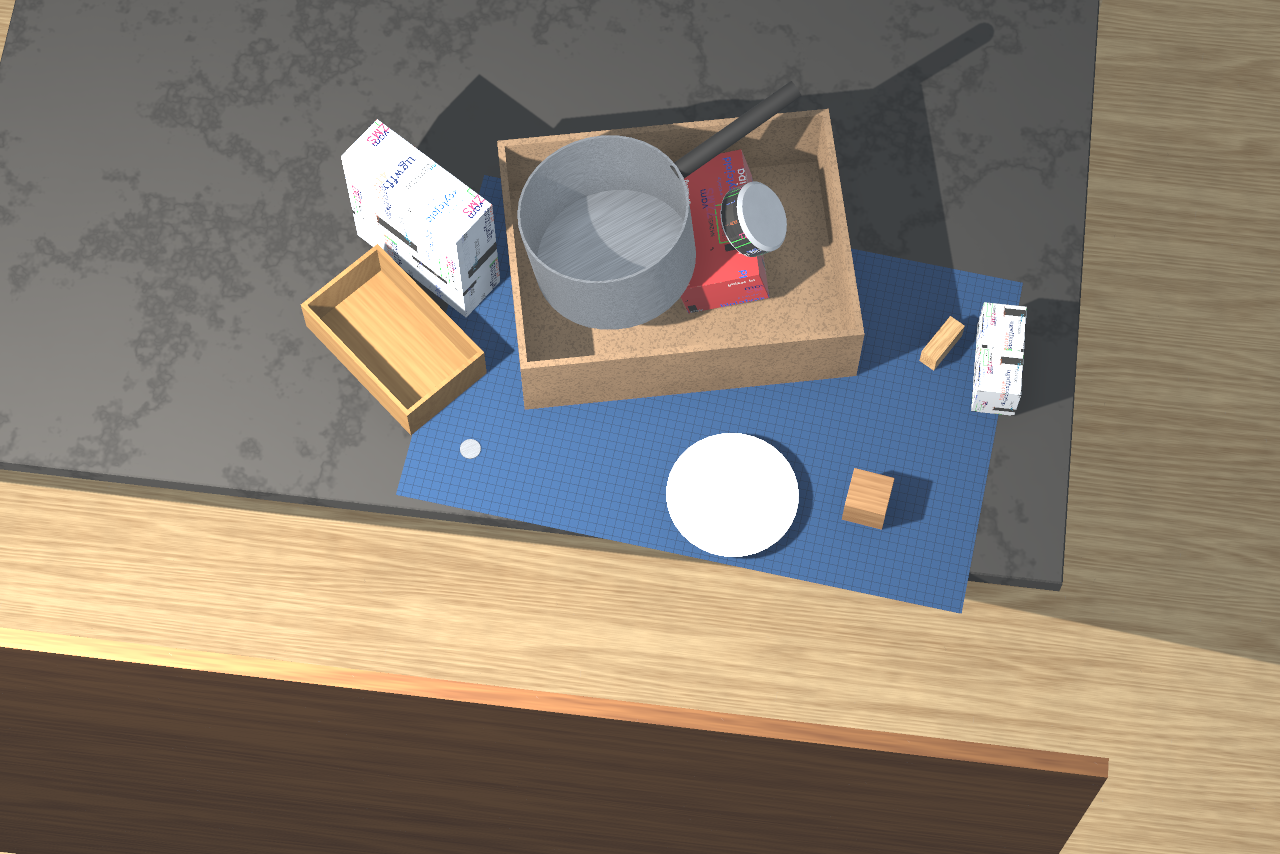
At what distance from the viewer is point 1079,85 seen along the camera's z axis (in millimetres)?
3323

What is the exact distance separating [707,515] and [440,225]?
1.512 feet

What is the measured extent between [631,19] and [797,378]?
1.775 feet

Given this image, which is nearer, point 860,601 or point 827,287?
point 827,287

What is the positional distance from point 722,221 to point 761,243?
0.173 feet

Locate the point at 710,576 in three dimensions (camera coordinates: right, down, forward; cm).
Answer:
(10.0, 21.3, 375.1)

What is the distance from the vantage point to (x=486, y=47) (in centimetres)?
334.1

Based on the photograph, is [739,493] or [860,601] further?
[860,601]

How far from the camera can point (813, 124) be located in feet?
10.457

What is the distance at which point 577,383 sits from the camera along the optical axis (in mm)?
3096

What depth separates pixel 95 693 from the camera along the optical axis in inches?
109.56

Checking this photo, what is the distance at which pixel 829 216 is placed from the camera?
3.203m

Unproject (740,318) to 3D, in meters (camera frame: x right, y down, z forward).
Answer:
(0.122, -0.131, 3.194)

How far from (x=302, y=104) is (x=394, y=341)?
35.1 centimetres

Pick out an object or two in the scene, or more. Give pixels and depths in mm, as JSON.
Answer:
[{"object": "box", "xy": [422, 217], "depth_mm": 3021}, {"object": "can", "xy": [753, 219], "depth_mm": 3084}]

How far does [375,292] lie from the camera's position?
320.6 centimetres

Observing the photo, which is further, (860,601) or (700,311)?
(860,601)

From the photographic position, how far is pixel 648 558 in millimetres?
3761
